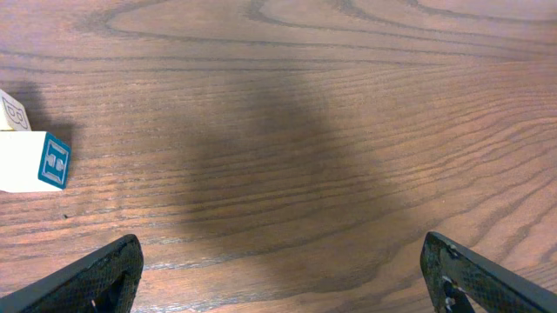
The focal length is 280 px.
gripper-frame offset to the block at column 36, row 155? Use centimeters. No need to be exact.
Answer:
14 to the left, then 0 up, then 7 forward
